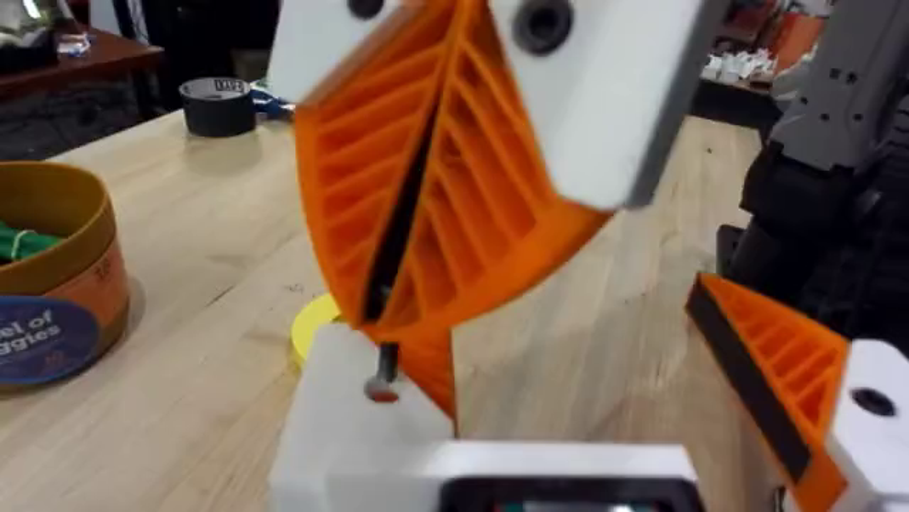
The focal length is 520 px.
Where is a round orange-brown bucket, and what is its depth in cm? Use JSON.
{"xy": [64, 290], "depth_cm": 30.0}
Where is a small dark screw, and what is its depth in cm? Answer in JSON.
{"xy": [872, 400], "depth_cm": 14.7}
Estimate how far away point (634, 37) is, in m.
0.09
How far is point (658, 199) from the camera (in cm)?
62.6
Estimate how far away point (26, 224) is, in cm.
37.8
